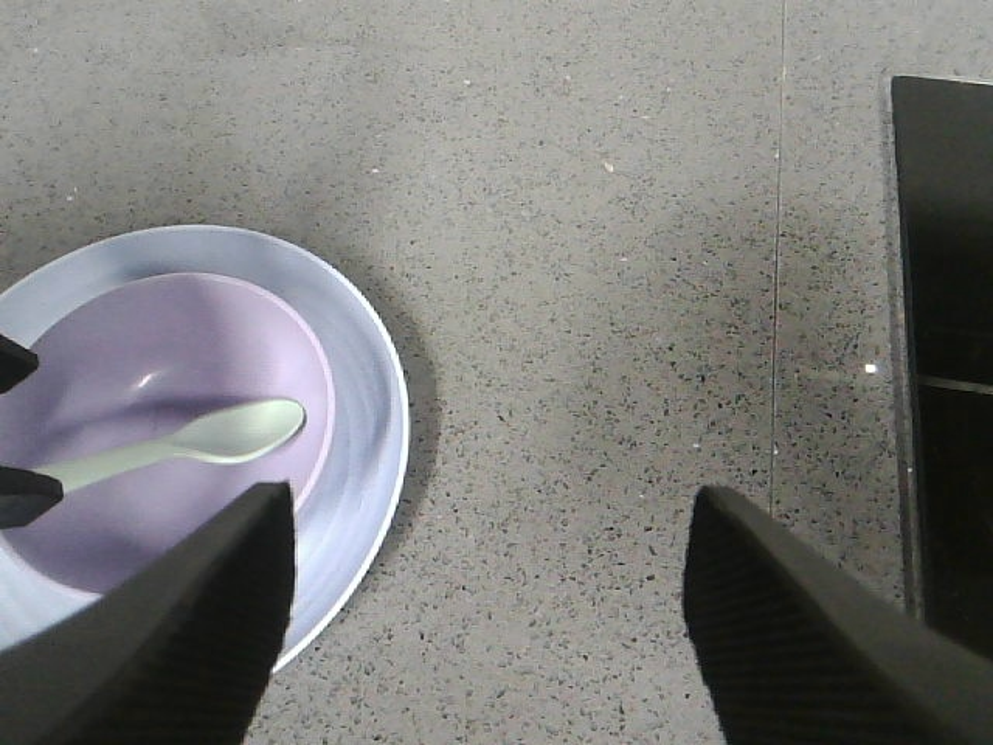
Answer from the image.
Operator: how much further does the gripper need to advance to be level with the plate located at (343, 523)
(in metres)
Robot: 0.174 m
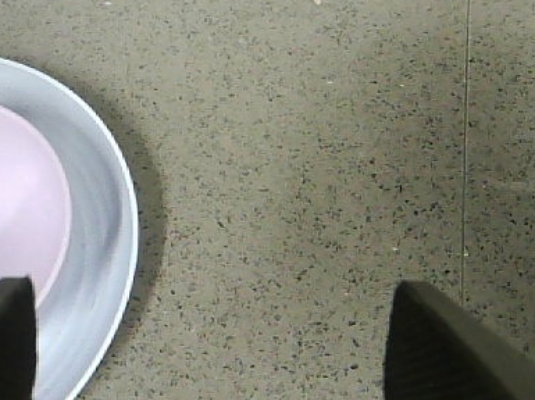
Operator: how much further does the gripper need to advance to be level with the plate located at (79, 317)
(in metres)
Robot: 0.175 m
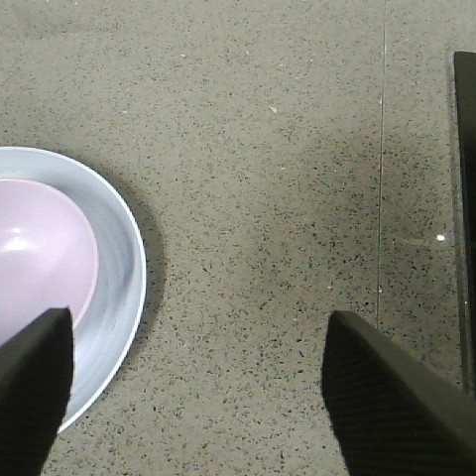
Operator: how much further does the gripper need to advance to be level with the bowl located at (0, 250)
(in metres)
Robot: 0.221 m
